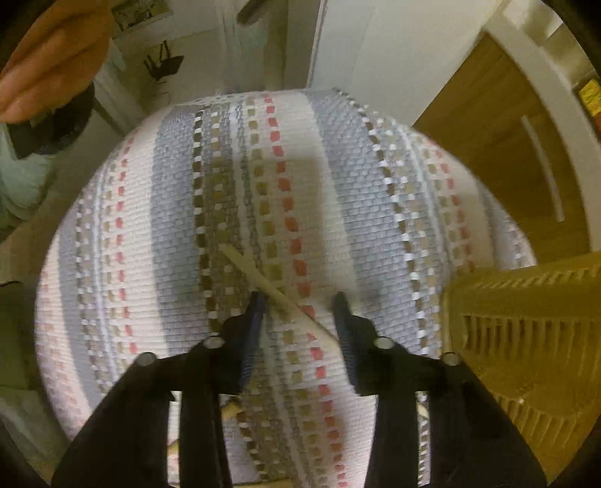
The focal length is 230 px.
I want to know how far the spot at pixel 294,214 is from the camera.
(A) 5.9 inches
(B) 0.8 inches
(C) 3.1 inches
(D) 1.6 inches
A
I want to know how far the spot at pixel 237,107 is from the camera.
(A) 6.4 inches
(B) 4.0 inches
A
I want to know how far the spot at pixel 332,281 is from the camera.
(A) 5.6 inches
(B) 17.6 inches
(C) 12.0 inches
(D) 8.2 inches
A
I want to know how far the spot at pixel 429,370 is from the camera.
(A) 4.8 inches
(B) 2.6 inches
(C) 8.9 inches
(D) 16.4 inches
B
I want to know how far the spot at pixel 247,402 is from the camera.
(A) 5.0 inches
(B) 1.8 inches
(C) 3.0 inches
A
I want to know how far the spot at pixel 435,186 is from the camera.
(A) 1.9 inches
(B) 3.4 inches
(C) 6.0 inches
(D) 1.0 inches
C
